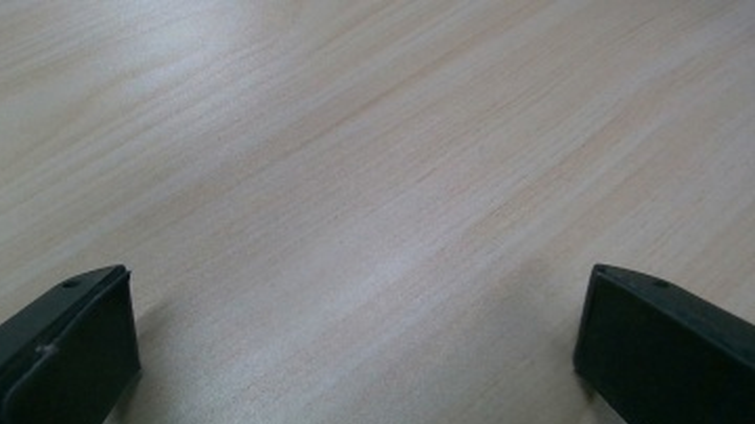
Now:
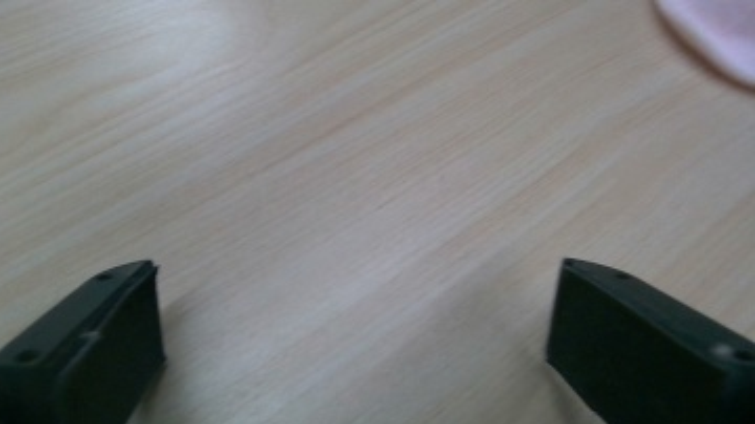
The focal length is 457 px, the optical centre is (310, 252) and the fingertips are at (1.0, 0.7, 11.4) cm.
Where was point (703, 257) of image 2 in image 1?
out of view
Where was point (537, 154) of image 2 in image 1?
[576, 122]
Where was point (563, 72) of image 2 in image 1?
[601, 36]
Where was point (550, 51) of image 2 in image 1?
[586, 15]
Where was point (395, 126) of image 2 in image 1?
[425, 102]
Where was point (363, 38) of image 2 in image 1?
[391, 13]
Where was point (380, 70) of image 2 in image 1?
[409, 44]
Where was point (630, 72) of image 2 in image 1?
[673, 31]
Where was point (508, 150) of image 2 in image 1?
[545, 119]
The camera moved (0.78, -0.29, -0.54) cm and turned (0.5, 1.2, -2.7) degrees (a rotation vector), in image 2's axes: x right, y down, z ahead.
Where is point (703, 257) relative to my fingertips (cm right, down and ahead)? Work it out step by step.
Match in image 1: out of view, so can't triangulate
Depth ≈ 12.3 cm
Right of the camera = (x - centre x) · depth / focal length = (703 - 310) · 12.3 / 457 = 10.6 cm
Down from the camera = (y - centre y) · depth / focal length = (257 - 252) · 12.3 / 457 = 0.1 cm
From the fingertips = (right, down, depth) - fingertips = (10.6, 0.1, 12.3) - (1.0, 0.7, 11.4) = (9.6, -0.6, 0.9) cm
Would closing now pinch that exact spot? no
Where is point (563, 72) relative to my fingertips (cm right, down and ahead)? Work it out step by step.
Match in image 1: (601, 36)
Lens distortion: small
Without the rotation = (601, 36) rotated by (-0.5, -1.2, 2.7) degrees = (596, 57)
Parallax in x = 596 - 563 = 33 px
Pixels from centre = 596 - 310 = 286 px
Depth = (focal length · move right - pixels from centre · move ahead) / parallax = (457 · 0.78 - 286 · (-0.54)) / 33 = (356.46 - (-154.44)) / 33 = 510.9 / 33 = 15.5 cm
Right of the camera ≈ 8.7 cm
Down from the camera ≈ -6.2 cm
From the fingertips = (right, down, depth) - fingertips = (8.7, -6.2, 15.5) - (1.0, 0.7, 11.4) = (7.7, -6.9, 4.1) cm
Would closing now pinch that exact spot? no
